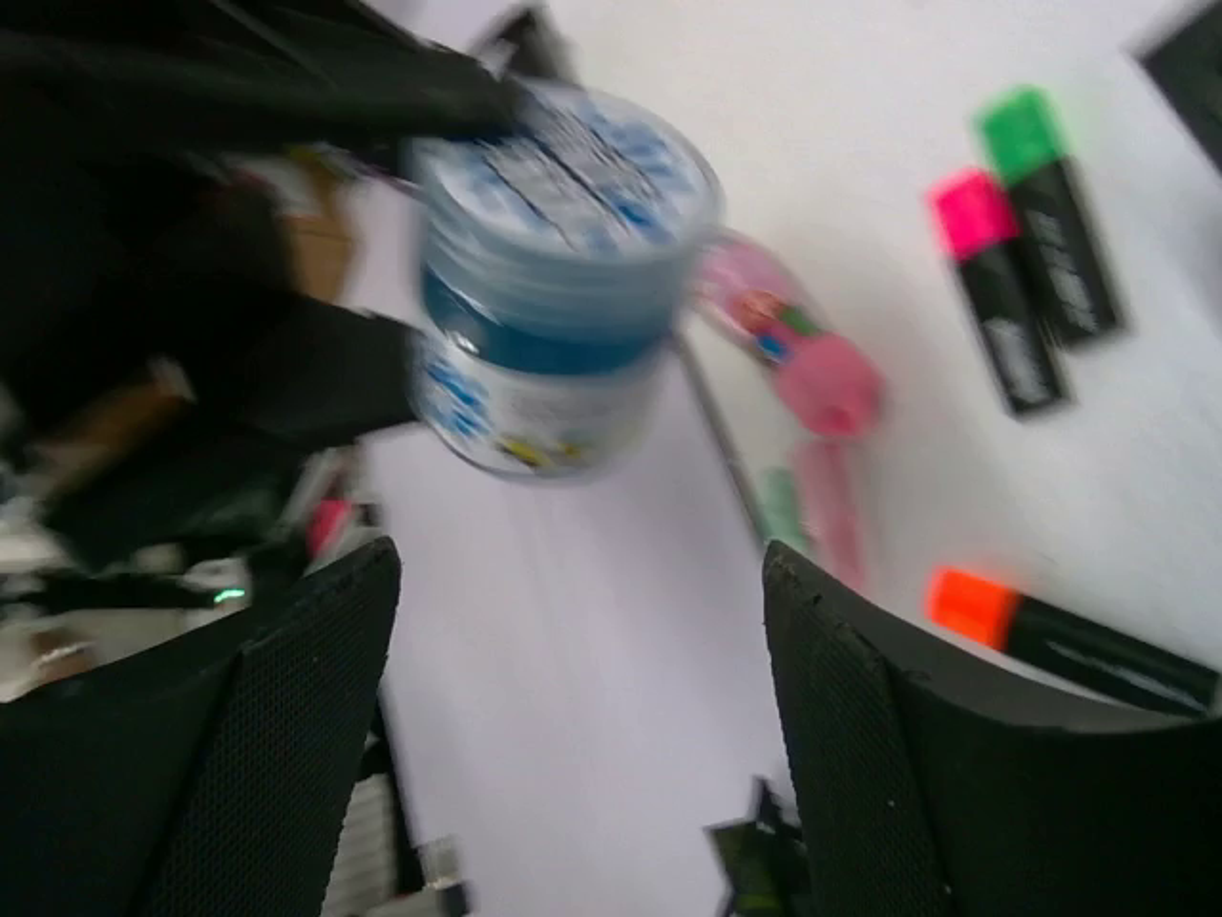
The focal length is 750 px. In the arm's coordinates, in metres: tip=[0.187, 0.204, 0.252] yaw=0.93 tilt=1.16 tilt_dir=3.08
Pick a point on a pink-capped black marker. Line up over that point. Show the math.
Pink-capped black marker: at (978, 224)
Spot straight below the gripper: (1067, 510)
Offset right in the picture ≈ -0.029 m
Offset up in the picture ≈ 0.117 m
Picture right, in the arm's axes = (cos(yaw), sin(yaw)) = (cos(0.93), sin(0.93)) = (0.598, 0.802)
Picture up, in the arm's axes = (-sin(yaw), cos(yaw)) = (-0.802, 0.598)
Move = offset right × picture right + offset up × picture up = -0.029 × (0.598, 0.802) + 0.117 × (-0.802, 0.598) = (-0.111, 0.047) m
Goal = tip + move = (0.187, 0.204) + (-0.111, 0.047) = (0.076, 0.251) m
Distance to move = √((-0.111)² + 0.047²) = 0.121 m
Lined up already (within 0.02 m)? 0.121 ≥ 0.02, so no
